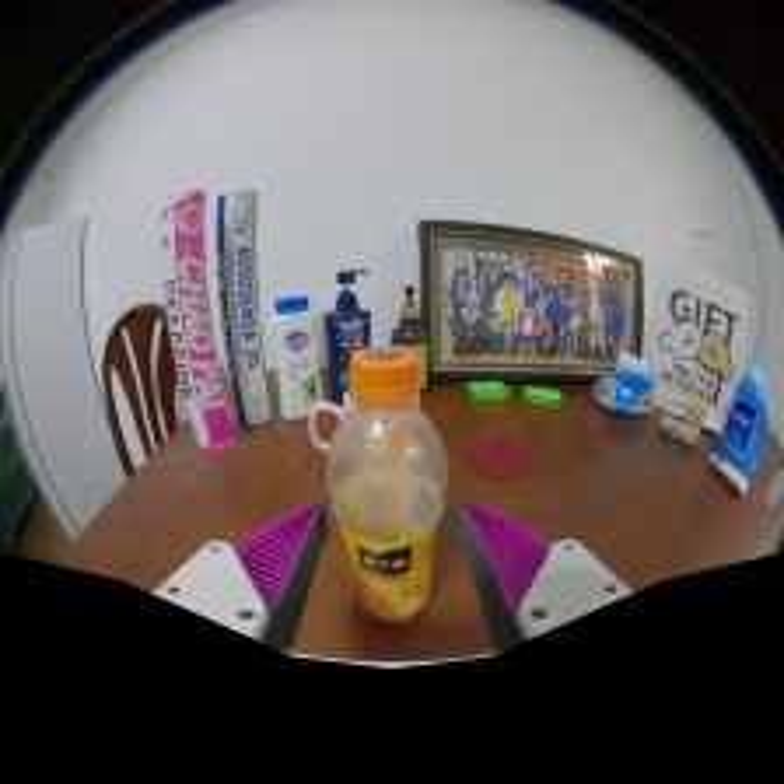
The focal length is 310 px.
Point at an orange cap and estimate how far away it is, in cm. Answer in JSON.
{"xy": [379, 376], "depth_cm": 12.7}
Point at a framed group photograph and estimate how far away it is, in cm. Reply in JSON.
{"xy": [505, 302], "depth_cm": 62.4}
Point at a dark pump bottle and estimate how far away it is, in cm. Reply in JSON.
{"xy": [348, 327], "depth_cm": 49.5}
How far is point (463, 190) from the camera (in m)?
0.589
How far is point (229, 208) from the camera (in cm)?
34.9
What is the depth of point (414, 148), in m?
0.548
